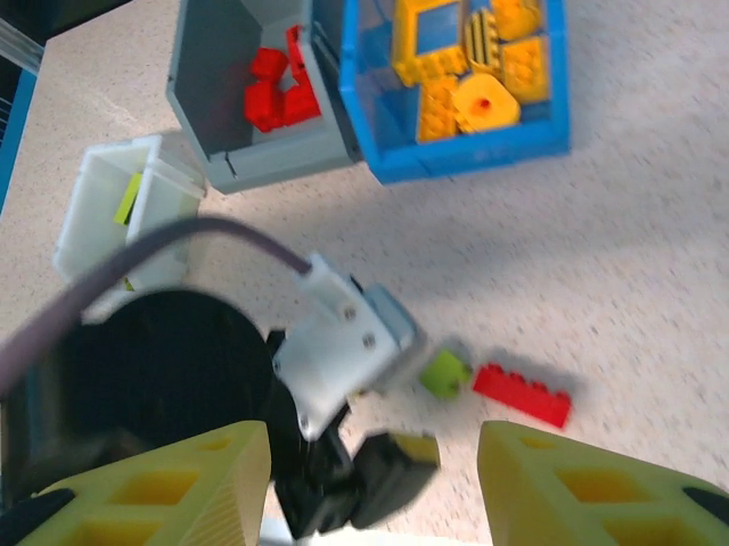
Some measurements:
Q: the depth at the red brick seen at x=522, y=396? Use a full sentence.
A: The red brick seen at x=522, y=396 lies at roughly 0.296 metres from the camera.
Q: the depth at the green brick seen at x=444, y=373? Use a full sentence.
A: The green brick seen at x=444, y=373 lies at roughly 0.321 metres from the camera.
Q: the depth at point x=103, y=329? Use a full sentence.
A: Point x=103, y=329 lies at roughly 0.129 metres from the camera.
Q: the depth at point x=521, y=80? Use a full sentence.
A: Point x=521, y=80 lies at roughly 0.362 metres from the camera.
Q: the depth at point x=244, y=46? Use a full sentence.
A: Point x=244, y=46 lies at roughly 0.505 metres from the camera.
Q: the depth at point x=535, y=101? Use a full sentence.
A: Point x=535, y=101 lies at roughly 0.370 metres from the camera.
